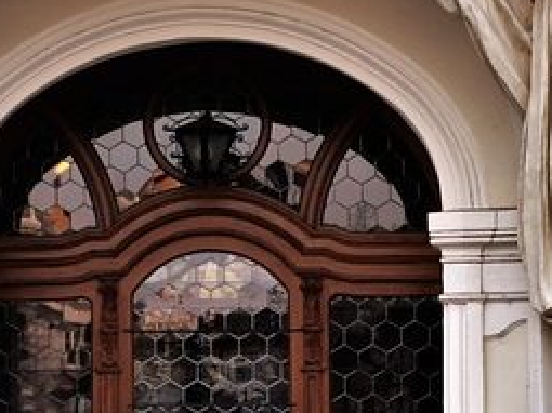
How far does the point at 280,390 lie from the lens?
1051 cm

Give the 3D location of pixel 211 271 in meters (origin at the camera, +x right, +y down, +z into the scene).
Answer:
(-0.21, 0.21, 10.54)

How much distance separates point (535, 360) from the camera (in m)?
9.95

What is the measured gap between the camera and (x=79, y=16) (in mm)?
10259

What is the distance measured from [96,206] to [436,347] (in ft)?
3.99

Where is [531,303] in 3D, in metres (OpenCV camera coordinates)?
(0.79, 0.30, 9.86)

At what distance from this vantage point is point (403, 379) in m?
10.5

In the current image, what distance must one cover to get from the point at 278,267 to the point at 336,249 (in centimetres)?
20

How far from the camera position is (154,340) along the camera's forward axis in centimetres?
1054

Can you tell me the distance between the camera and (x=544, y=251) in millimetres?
9731

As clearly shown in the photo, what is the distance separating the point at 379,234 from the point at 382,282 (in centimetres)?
16

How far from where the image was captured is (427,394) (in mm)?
10490

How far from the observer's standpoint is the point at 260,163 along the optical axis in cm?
1056

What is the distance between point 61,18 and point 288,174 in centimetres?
94

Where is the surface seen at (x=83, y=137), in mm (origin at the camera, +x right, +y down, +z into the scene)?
(-640, -230, 10579)

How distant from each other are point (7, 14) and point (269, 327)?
4.45 ft

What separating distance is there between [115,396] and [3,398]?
378 mm

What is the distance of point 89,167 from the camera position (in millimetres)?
10558
